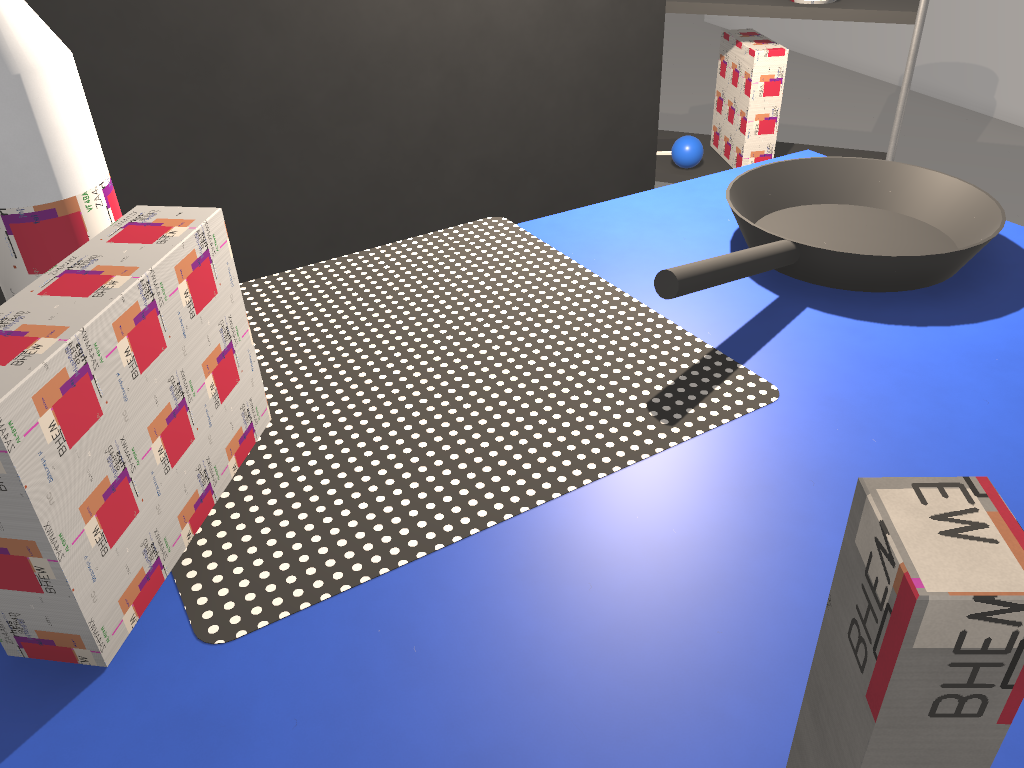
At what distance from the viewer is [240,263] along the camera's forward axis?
42.05 inches

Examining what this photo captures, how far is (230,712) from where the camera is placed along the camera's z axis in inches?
15.79

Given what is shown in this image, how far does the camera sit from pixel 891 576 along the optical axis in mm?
224

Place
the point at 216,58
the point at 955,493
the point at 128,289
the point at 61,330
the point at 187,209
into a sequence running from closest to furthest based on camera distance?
the point at 955,493 < the point at 61,330 < the point at 128,289 < the point at 187,209 < the point at 216,58

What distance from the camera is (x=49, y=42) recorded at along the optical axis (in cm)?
51.5

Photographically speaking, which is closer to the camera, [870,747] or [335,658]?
[870,747]

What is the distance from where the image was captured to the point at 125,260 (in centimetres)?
45.1

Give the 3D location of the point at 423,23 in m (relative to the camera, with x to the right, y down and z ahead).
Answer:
(-0.108, -0.442, 1.038)

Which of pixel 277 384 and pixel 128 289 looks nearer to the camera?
pixel 128 289

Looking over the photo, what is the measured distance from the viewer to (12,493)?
362mm

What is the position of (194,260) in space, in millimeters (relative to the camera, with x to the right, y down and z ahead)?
(-181, -70, 483)

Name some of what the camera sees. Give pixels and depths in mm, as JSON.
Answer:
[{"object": "box", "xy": [118, 426], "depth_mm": 421}]

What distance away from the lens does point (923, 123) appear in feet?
11.651

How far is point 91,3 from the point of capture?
0.861 m

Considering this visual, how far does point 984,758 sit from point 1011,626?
57 millimetres

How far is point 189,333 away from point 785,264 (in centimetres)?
47.3

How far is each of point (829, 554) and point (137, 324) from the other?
391 millimetres

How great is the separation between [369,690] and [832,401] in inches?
14.65
